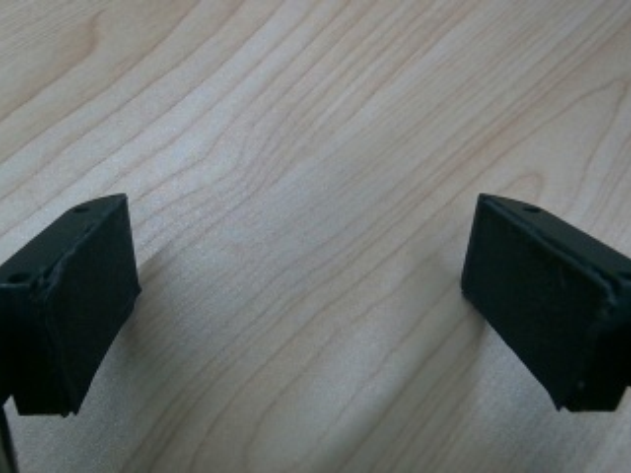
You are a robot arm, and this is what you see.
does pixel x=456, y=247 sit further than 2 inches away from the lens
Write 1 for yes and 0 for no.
1
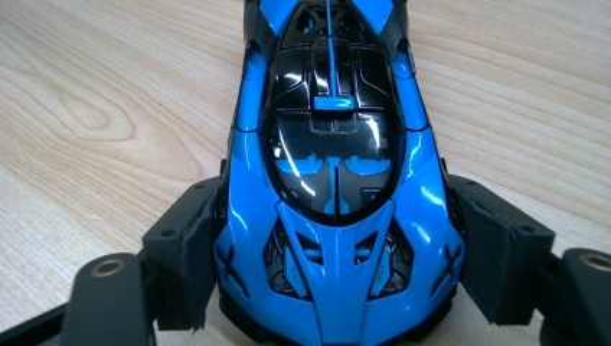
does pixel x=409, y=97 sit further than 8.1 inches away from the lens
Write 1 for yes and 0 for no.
0
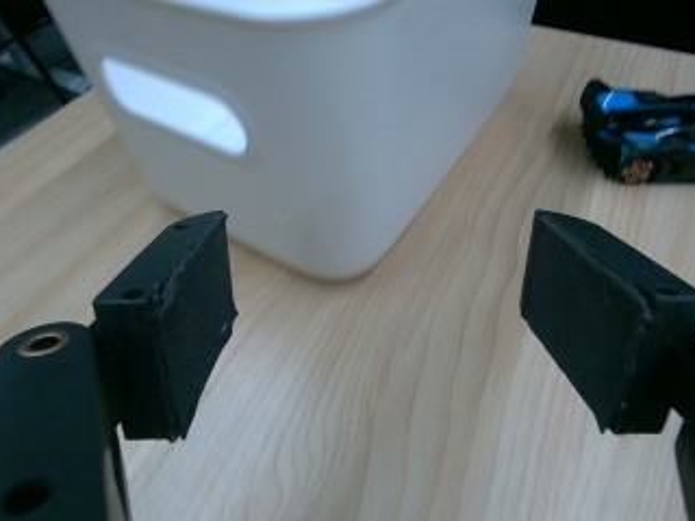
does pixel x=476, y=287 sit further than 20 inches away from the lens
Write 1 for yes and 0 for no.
0
